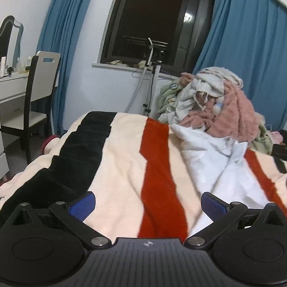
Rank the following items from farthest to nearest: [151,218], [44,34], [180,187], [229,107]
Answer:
1. [44,34]
2. [229,107]
3. [180,187]
4. [151,218]

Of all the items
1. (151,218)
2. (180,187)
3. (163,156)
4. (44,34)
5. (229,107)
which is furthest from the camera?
(44,34)

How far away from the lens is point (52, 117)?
1.57 meters

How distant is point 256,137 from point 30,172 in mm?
1516

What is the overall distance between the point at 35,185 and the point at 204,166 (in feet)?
1.20

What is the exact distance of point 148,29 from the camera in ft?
4.82

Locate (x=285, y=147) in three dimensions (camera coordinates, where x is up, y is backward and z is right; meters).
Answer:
(-0.011, -1.022, 1.222)

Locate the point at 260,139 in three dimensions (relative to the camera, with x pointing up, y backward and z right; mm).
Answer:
(57, -1191, 1030)

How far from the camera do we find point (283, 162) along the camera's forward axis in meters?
0.59

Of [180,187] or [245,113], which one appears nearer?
[180,187]

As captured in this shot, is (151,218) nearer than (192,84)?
Yes

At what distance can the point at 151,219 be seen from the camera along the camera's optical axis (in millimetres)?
237

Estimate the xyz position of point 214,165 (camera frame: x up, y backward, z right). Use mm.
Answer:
(-57, -402, 184)

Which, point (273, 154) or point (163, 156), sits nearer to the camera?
point (163, 156)

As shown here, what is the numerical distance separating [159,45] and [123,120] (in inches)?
55.87

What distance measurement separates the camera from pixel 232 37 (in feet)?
4.13

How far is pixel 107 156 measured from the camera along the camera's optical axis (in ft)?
1.16

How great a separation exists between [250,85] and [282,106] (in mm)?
600

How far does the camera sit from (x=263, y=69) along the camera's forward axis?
4.419 feet

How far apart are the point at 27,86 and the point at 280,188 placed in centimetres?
139.3

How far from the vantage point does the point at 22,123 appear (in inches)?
39.10

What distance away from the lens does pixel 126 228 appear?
0.21 meters

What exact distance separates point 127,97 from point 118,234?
5.086 ft
